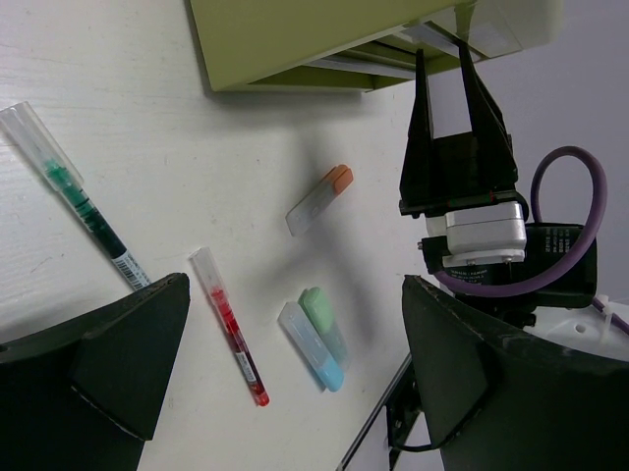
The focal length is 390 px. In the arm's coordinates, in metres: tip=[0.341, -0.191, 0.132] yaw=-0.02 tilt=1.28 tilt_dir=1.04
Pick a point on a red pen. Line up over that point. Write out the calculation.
Red pen: pixel (201, 259)
Going straight down, the gripper lands at: (116, 280)
Gap right in the image ~ 0.057 m
Gap up in the image ~ 0.014 m
Image right, in the arm's axes = (cos(yaw), sin(yaw)) = (cos(-0.02), sin(-0.02)) = (1.000, -0.020)
Image up, in the arm's axes = (-sin(yaw), cos(yaw)) = (0.020, 1.000)
Move = gap right * image right + gap up * image up = 0.057 * (1.000, -0.020) + 0.014 * (0.020, 1.000) = (0.057, 0.013) m
New position = tip + move = (0.341, -0.191) + (0.057, 0.013) = (0.398, -0.178) m
Distance to move = sqrt(0.057**2 + 0.013**2) = 0.058 m
Lined up to begin with (within 0.02 m)? 0.058 >= 0.02, so no
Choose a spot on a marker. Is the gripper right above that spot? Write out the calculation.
Marker: pixel (21, 122)
Going straight down, the gripper lands at: (116, 280)
Gap right in the image ~ -0.053 m
Gap up in the image ~ 0.070 m
Image right, in the arm's axes = (cos(yaw), sin(yaw)) = (cos(-0.02), sin(-0.02)) = (1.000, -0.020)
Image up, in the arm's axes = (-sin(yaw), cos(yaw)) = (0.020, 1.000)
Move = gap right * image right + gap up * image up = -0.053 * (1.000, -0.020) + 0.070 * (0.020, 1.000) = (-0.052, 0.071) m
New position = tip + move = (0.341, -0.191) + (-0.052, 0.071) = (0.289, -0.120) m
Distance to move = sqrt((-0.052)**2 + 0.071**2) = 0.088 m
Lined up (within 0.02 m)? 0.088 >= 0.02, so no
